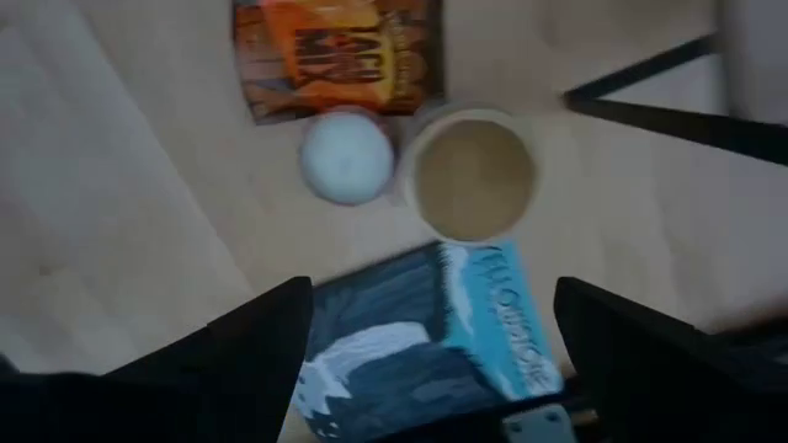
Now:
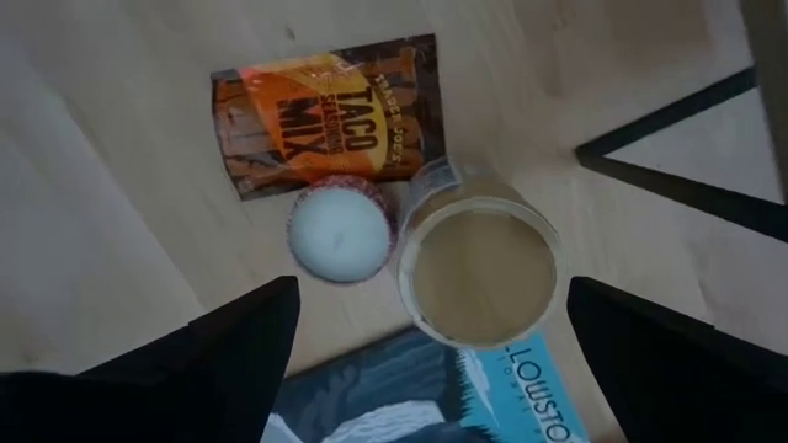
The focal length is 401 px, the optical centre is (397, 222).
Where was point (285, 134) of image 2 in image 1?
[299, 62]
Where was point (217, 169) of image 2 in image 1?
[234, 94]
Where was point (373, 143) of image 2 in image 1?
[381, 77]
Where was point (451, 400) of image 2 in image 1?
[435, 322]
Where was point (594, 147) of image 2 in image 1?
[584, 91]
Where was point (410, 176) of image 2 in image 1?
[413, 111]
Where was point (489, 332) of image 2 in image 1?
[476, 232]
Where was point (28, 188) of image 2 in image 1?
[50, 104]
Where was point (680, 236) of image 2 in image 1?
[651, 182]
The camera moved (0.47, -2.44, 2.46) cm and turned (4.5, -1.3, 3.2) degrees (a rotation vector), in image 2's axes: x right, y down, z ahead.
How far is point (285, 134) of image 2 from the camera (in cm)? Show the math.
In image 1: (299, 62)
Lens distortion: small
Without the rotation = (299, 62) rotated by (-4.5, 1.3, -3.2) degrees = (303, 103)
Shift in y = 103 - 134 = -31 px
Pixels from centre = 103 - 222 = -119 px
Depth = (focal length * move down - pixels from centre * move ahead) / shift = (401 * (-2.44) - (-119) * 2.46) / (-31) = (-978.44 - (-292.74)) / (-31) = -685.7 / (-31) = 22.1 cm
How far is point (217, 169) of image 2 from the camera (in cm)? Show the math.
In image 1: (234, 94)
Lens distortion: small
Without the rotation = (234, 94) rotated by (-4.5, 1.3, -3.2) degrees = (242, 138)
Shift in y = 138 - 169 = -31 px
Pixels from centre = 138 - 222 = -84 px
Depth = (focal length * move down - pixels from centre * move ahead) / shift = (401 * (-2.44) - (-84) * 2.46) / (-31) = (-978.44 - (-206.64)) / (-31) = -771.8 / (-31) = 24.9 cm
